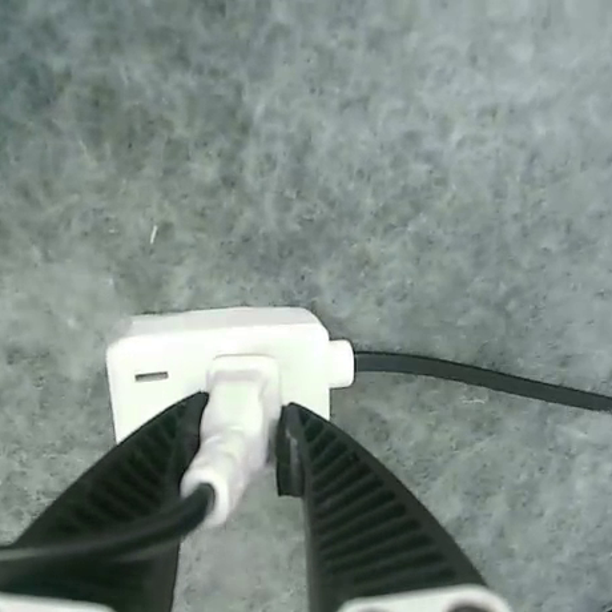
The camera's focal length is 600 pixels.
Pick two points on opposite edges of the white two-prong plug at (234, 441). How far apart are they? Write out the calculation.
Actual span ~ 1.5 cm
Endpoints: (199, 432), (270, 451)
Apparent span = sqrt((270 - 199)**2 + (451 - 432)**2) = 73 px
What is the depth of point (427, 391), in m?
0.158
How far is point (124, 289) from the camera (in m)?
0.138
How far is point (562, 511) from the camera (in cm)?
18.0
